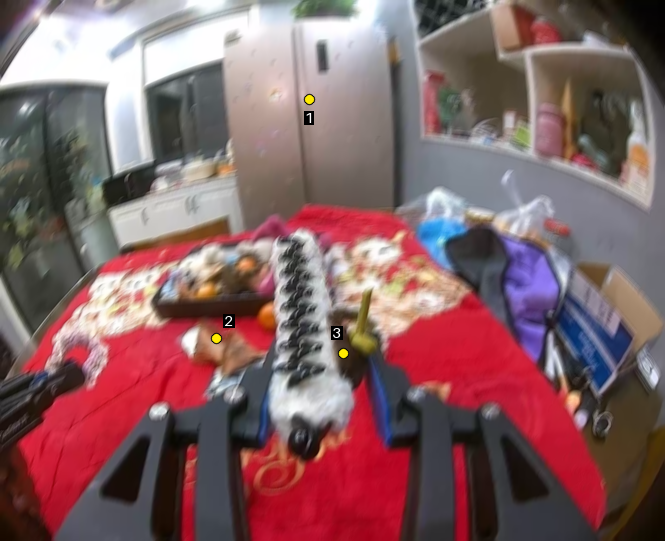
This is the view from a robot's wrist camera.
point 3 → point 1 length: 1373 mm
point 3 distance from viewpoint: 95 mm
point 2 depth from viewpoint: 294 mm
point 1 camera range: 1085 mm
